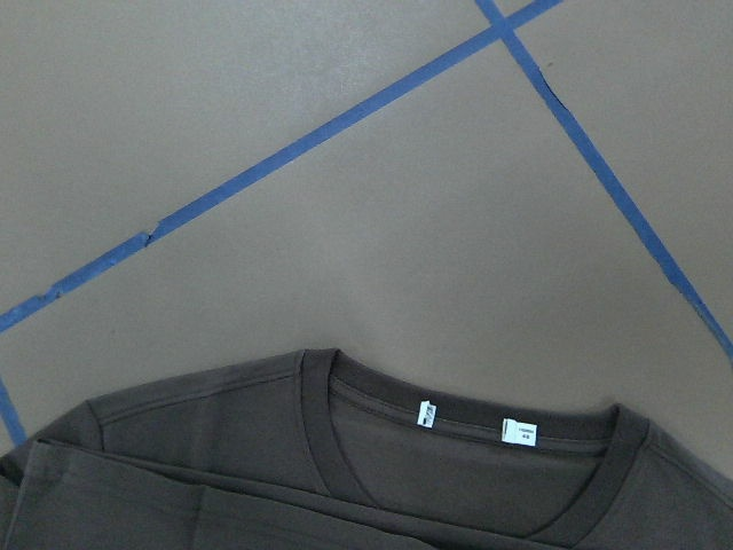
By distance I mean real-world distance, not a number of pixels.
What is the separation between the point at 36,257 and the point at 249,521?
0.21 metres

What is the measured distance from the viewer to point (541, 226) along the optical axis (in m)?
0.33

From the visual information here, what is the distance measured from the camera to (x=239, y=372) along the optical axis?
0.32 m

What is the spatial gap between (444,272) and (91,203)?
0.759ft

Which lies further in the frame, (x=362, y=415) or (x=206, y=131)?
(x=206, y=131)

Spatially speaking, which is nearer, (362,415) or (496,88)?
(362,415)

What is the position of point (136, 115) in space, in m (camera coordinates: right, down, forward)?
(-0.153, -0.104, 0.349)

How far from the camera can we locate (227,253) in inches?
13.10

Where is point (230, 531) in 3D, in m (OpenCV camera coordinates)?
(-0.079, 0.148, 0.305)

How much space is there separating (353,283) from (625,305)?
16.4 centimetres

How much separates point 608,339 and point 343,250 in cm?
16.8

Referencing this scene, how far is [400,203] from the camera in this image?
33.3cm

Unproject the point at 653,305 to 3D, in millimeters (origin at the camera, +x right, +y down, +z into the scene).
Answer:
(170, 19, 316)

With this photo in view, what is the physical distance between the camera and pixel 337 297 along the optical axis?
12.83 inches

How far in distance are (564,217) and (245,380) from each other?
0.22 meters

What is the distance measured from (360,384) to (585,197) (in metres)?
0.18

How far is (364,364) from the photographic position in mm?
319

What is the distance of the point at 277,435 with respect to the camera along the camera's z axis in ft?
1.02

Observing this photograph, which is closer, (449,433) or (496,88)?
(449,433)

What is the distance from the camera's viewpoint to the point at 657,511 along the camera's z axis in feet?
0.98

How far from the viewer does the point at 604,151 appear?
1.087 feet
